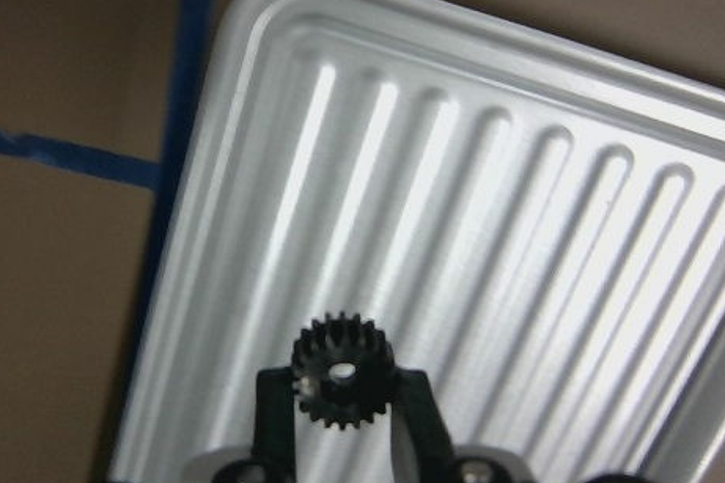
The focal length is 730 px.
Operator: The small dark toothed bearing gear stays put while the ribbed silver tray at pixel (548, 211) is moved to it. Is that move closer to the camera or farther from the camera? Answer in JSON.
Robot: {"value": "closer"}
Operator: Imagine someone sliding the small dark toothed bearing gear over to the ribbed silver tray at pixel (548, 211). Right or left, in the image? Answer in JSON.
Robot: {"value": "right"}
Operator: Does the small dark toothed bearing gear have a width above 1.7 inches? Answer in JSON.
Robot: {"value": false}
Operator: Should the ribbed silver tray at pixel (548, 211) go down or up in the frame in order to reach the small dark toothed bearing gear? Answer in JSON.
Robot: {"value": "down"}
